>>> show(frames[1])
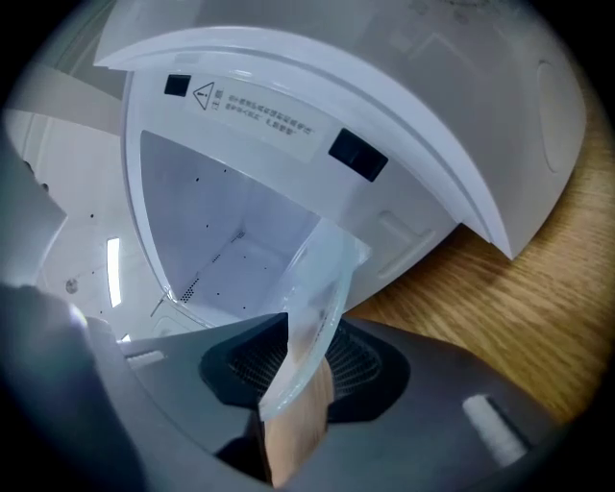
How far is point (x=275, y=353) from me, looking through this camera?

8.3 cm

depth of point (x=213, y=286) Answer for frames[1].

27.4 cm

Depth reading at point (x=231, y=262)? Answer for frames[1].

33.7 cm

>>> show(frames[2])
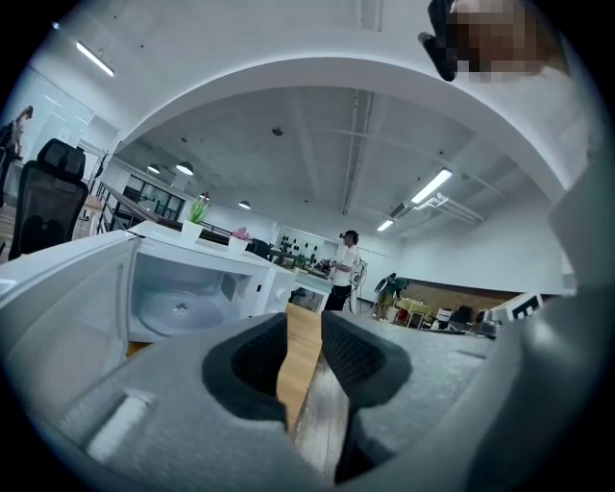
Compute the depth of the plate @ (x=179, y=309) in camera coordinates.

32.1 cm

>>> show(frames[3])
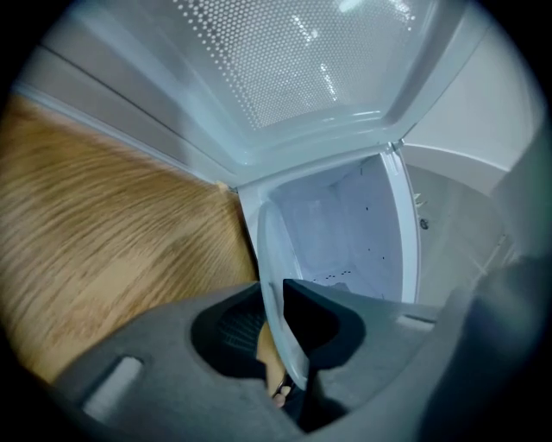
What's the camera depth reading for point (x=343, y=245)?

39.2 cm

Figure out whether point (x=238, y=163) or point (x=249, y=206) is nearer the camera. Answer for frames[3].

Point (x=238, y=163)

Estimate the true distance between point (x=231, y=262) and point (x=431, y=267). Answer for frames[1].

37.9 cm

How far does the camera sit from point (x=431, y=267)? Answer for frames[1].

7.7 cm

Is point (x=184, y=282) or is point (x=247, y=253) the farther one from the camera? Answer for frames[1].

Point (x=247, y=253)

